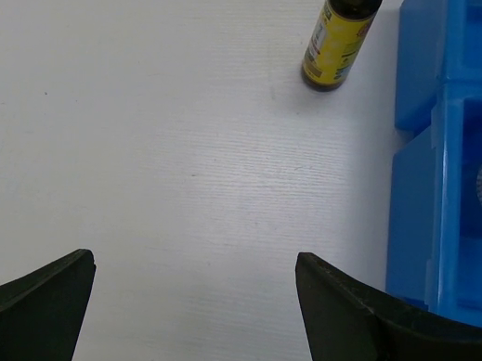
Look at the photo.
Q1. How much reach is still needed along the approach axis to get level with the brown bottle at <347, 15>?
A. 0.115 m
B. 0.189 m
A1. B

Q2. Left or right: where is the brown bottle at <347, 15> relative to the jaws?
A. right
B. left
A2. A

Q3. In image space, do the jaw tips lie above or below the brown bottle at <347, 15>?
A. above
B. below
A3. B

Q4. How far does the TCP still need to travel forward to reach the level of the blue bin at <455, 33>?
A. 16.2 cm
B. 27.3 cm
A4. A

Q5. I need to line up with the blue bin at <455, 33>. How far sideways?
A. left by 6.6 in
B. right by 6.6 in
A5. B

